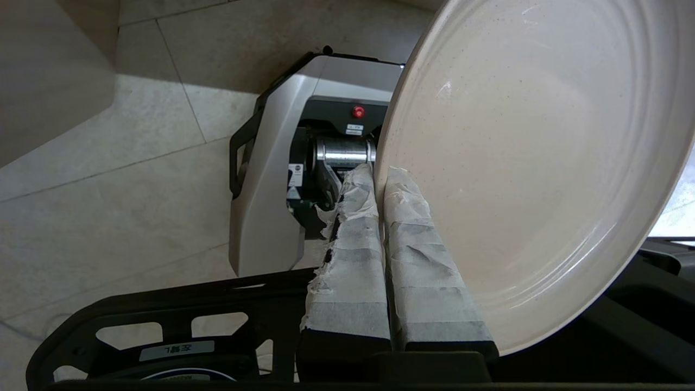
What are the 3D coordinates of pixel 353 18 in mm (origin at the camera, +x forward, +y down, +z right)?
(1002, -525, 21)

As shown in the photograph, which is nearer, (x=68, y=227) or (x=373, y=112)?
(x=373, y=112)

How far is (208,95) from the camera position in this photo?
3.164 feet

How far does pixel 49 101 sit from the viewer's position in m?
0.542

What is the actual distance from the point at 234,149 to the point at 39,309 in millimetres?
832

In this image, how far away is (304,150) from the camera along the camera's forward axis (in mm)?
901

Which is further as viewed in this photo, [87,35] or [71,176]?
[71,176]

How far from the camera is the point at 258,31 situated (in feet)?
3.091

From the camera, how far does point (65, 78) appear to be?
58.2 centimetres

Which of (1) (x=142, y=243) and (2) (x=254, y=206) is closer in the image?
(2) (x=254, y=206)

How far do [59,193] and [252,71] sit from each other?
2.022 ft

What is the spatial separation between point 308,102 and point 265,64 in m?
0.265

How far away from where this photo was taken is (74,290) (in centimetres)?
106.5

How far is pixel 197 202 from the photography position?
106.9 centimetres

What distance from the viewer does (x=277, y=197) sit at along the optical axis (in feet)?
2.931

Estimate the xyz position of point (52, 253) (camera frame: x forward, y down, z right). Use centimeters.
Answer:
(100.7, 14.8, -84.3)

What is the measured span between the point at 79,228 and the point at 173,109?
0.440 meters
